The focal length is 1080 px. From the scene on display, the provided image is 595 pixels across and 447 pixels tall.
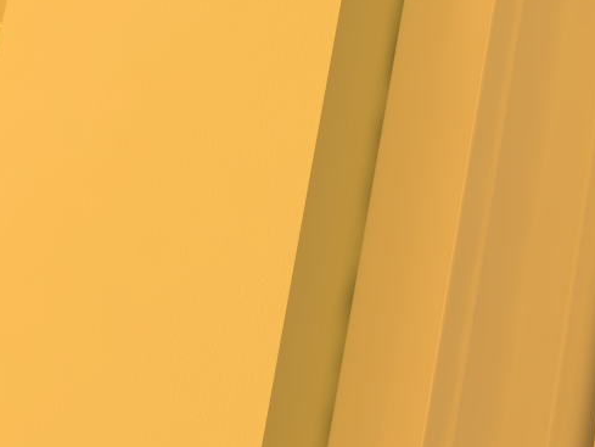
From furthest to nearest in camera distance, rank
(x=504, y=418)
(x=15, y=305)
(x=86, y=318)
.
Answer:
1. (x=15, y=305)
2. (x=86, y=318)
3. (x=504, y=418)

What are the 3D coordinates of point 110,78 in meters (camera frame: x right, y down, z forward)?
(-0.13, -0.10, 0.78)

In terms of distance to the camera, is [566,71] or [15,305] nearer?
[566,71]

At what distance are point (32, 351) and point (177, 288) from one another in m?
0.14

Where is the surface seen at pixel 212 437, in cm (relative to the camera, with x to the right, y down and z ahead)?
(-5, 13, 64)

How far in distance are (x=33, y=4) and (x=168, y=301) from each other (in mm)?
298

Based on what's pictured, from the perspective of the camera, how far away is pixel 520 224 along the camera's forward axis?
0.69 metres

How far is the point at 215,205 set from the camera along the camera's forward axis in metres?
0.69

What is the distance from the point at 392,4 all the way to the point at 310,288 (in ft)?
0.63

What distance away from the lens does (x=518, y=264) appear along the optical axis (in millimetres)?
690

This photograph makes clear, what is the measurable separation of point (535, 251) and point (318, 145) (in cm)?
17

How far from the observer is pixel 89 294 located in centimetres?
74

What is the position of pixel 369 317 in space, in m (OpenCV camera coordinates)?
(0.04, 0.06, 0.66)

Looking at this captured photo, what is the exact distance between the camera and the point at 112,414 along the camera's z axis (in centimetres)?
70

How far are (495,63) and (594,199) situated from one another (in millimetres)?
113

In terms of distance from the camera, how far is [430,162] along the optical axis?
66 centimetres

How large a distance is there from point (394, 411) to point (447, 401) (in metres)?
0.03

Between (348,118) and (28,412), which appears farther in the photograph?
(28,412)

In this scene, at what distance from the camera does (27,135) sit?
82cm

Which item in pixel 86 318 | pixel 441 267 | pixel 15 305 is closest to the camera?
pixel 441 267

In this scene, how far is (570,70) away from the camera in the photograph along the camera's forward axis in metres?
0.71

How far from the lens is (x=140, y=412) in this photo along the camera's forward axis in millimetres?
687

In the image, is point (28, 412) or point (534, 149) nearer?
point (534, 149)
